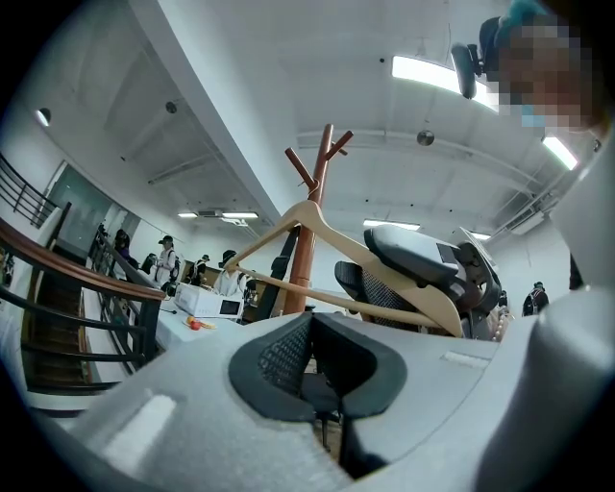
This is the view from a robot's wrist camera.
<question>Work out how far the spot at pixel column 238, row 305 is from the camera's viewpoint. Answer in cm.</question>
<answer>Maybe 157.8 centimetres.</answer>
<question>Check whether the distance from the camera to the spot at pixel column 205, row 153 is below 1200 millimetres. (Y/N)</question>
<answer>N</answer>
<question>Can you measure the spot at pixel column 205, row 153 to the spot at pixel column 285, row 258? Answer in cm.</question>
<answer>About 356.8 centimetres apart.</answer>
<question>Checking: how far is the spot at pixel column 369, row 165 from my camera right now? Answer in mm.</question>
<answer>Somewhere near 2274 millimetres.</answer>
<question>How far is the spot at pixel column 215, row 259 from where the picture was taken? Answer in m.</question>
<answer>Estimated at 4.611 metres.</answer>
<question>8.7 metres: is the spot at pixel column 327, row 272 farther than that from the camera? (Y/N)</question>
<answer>N</answer>
